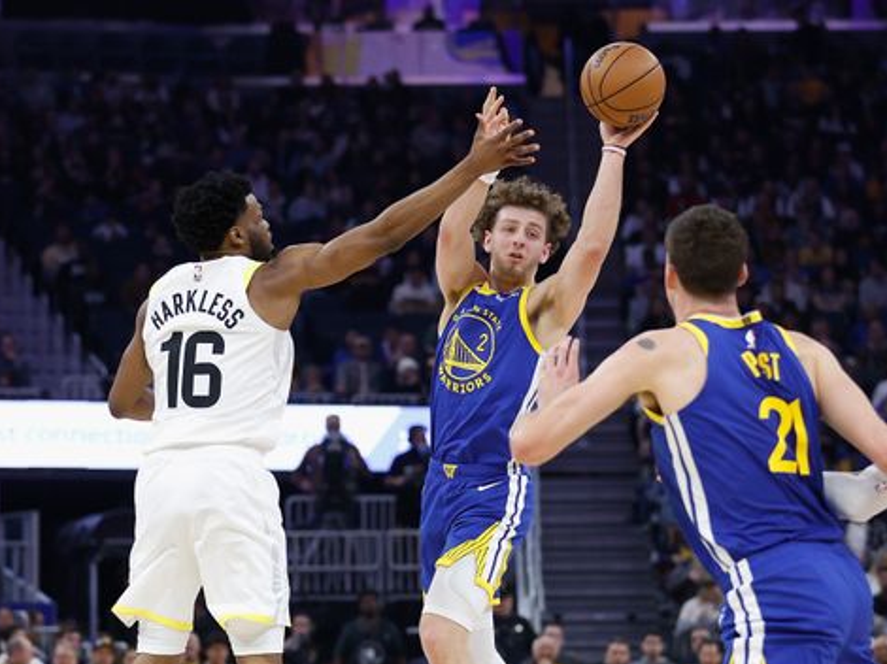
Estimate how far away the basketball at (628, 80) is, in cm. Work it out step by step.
Endpoints: (622, 41), (622, 130)
Physical size: about 30.9 cm
Apparent size = 130 - 41 = 89 px
Focal length: about 3790 px
Distance from the camera = focal length * physical size / apparent size = 3790 * 30.9 / 89 = 1315.9 cm
